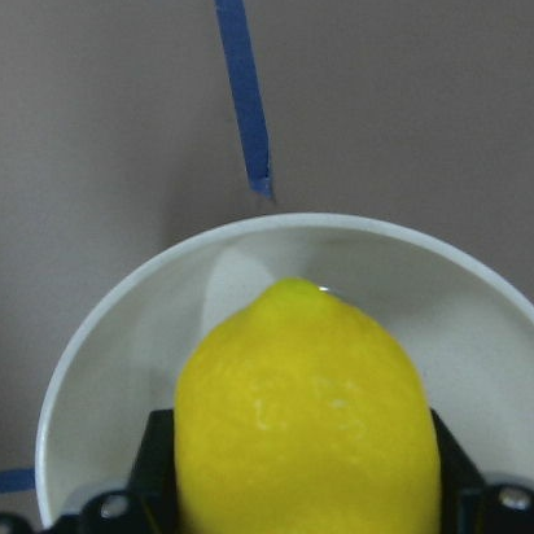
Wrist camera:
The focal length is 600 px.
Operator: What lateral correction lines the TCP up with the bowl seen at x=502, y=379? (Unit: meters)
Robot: The side offset from the fingertips to the bowl seen at x=502, y=379 works out to 0.070 m right.
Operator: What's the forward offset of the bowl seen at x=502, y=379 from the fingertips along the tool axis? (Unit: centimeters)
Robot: Ignoring sideways offset, the bowl seen at x=502, y=379 is ahead of the fingertips along the gripper's pointing direction by 3.4 cm.
